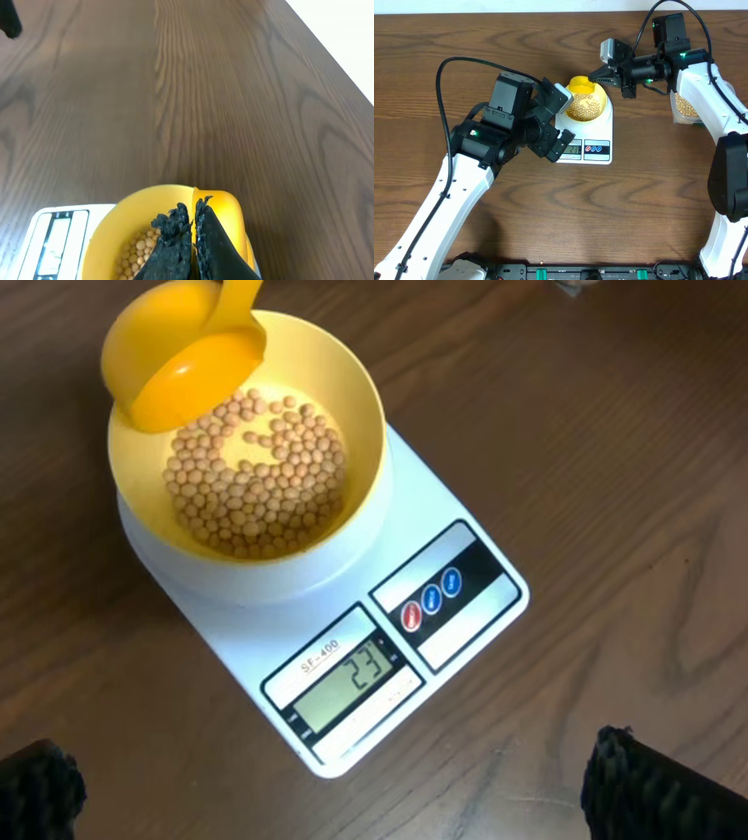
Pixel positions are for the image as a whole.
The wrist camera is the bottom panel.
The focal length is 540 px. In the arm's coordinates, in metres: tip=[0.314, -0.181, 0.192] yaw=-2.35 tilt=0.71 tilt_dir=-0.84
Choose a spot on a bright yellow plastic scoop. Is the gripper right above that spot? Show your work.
Bright yellow plastic scoop: pixel (188, 350)
Where the gripper would land: (311, 737)
Gap right in the picture ~ -0.053 m
Gap up in the picture ~ 0.145 m
Picture right, in the arm's axes = (cos(yaw), sin(yaw)) = (cos(-2.35), sin(-2.35)) = (-0.703, -0.711)
Picture up, in the arm's axes = (-sin(yaw), cos(yaw)) = (0.711, -0.703)
Move = gap right * picture right + gap up * picture up = -0.053 * (-0.703, -0.711) + 0.145 * (0.711, -0.703) = (0.140, -0.064) m
Goal = tip + move = (0.314, -0.181) + (0.140, -0.064) = (0.454, -0.245) m
Distance to move = sqrt(0.140**2 + (-0.064)**2) = 0.154 m
Lined up (within 0.02 m)? 0.154 >= 0.02, so no
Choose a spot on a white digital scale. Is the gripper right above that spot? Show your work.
White digital scale: pixel (420, 510)
Where the gripper would land: (311, 737)
Gap right in the picture ~ 0.056 m
Gap up in the picture ~ 0.120 m
Picture right, in the arm's axes = (cos(yaw), sin(yaw)) = (cos(-2.35), sin(-2.35)) = (-0.703, -0.711)
Picture up, in the arm's axes = (-sin(yaw), cos(yaw)) = (0.711, -0.703)
Move = gap right * picture right + gap up * picture up = 0.056 * (-0.703, -0.711) + 0.120 * (0.711, -0.703) = (0.046, -0.124) m
Goal = tip + move = (0.314, -0.181) + (0.046, -0.124) = (0.360, -0.305) m
Distance to move = sqrt(0.046**2 + (-0.124)**2) = 0.132 m
Lined up (within 0.02 m)? 0.132 >= 0.02, so no
